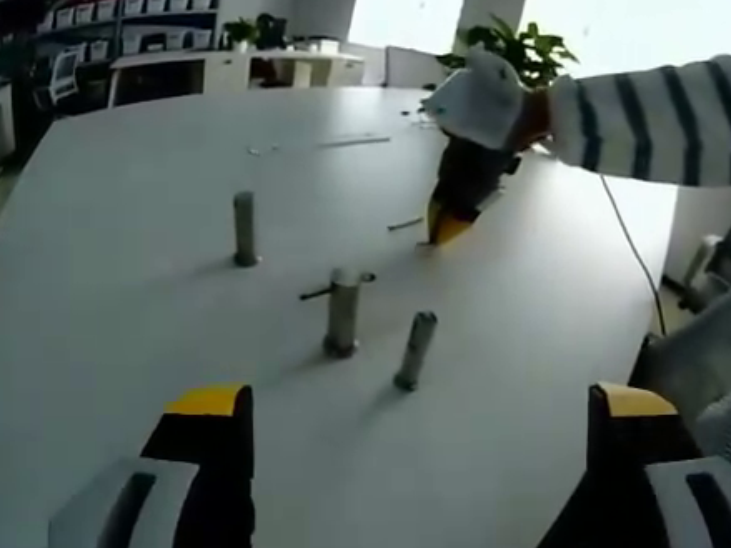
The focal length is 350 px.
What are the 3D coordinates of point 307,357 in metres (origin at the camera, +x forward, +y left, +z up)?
(0.243, 0.042, -0.059)

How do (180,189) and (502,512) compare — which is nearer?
(502,512)

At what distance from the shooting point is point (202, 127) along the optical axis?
62.5 cm

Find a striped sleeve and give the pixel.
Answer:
(723, 112)

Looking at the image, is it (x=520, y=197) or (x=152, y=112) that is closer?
(x=520, y=197)

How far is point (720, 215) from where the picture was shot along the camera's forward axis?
138.7 centimetres

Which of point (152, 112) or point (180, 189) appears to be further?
point (152, 112)

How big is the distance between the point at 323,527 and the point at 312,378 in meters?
0.101

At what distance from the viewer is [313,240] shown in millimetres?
359

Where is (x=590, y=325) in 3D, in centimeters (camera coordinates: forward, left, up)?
(29.7, -21.9, -5.7)

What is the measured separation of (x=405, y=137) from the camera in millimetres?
717

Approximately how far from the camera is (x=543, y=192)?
1.899ft

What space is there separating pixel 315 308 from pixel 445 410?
127 millimetres

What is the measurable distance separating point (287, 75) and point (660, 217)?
390.6cm

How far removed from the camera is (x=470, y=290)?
1.064 ft

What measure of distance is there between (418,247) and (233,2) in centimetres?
536.7

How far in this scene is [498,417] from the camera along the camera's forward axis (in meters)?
0.215

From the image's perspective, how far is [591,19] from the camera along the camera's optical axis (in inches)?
64.87
